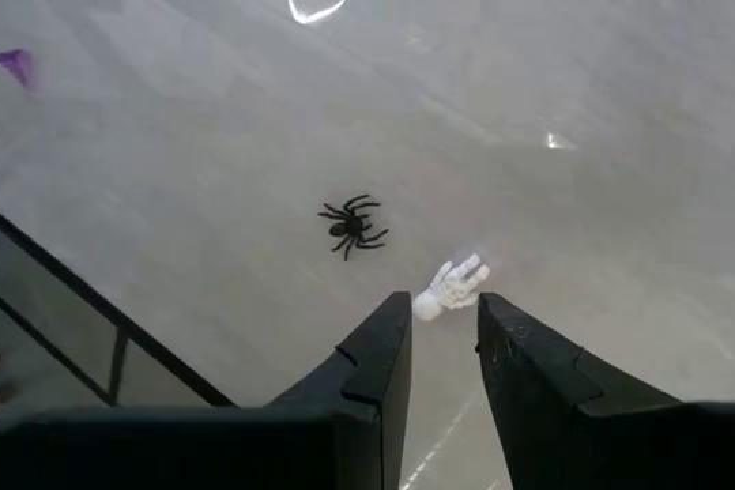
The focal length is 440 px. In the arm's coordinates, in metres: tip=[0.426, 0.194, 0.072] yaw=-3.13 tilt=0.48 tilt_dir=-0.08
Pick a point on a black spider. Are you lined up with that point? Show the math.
Black spider: at (353, 223)
Spot straight below the gripper: (524, 245)
Gap right in the image ≈ -0.074 m
Gap up in the image ≈ 0.000 m
Image right, in the arm's axes = (cos(yaw), sin(yaw)) = (cos(-3.13), sin(-3.13)) = (-1.000, -0.012)
Image up, in the arm's axes = (-sin(yaw), cos(yaw)) = (0.012, -1.000)
Move = gap right × image right + gap up × image up = -0.074 × (-1.000, -0.012) + 0.000 × (0.012, -1.000) = (0.074, 0.001) m
Target = tip + move = (0.426, 0.194) + (0.074, 0.001) = (0.500, 0.195) m
Length of the move = √(0.074² + 0.001²) = 0.074 m
Lined up (within 0.02 m)? 0.074 ≥ 0.02, so no
